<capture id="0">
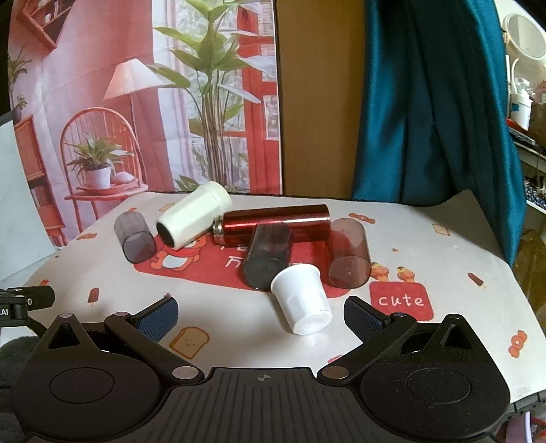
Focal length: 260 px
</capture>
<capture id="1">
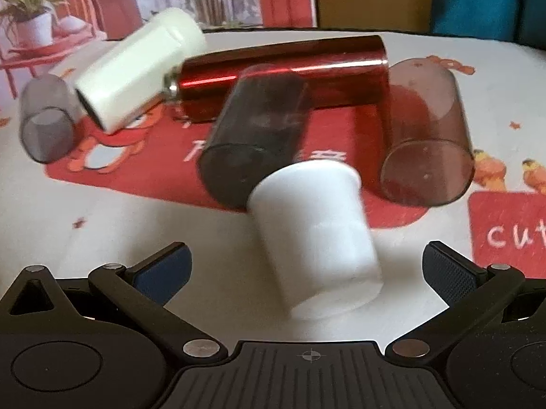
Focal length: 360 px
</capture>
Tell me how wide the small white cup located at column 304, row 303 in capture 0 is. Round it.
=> Just about 5 cm.
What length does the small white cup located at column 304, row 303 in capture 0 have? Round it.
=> I'd put the small white cup located at column 304, row 303 in capture 0 at 9 cm.
